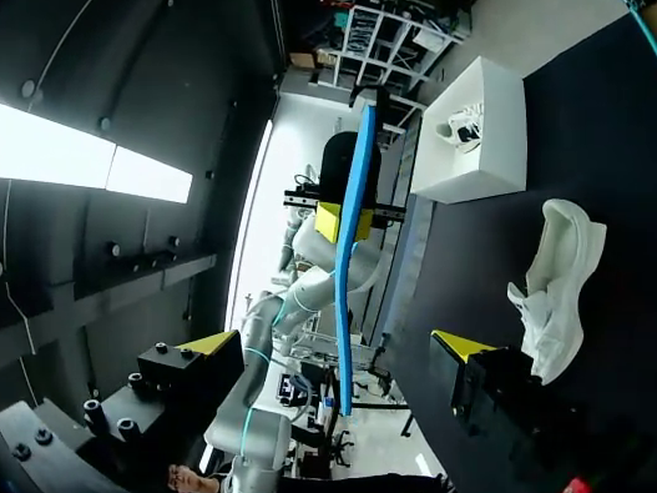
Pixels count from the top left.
estimated depth of the spot at <202, 247>:
4.9m
estimated depth of the spot at <193, 317>:
5.0m
estimated depth of the spot at <190, 272>:
3.8m
estimated depth of the spot at <313, 204>:
0.3m
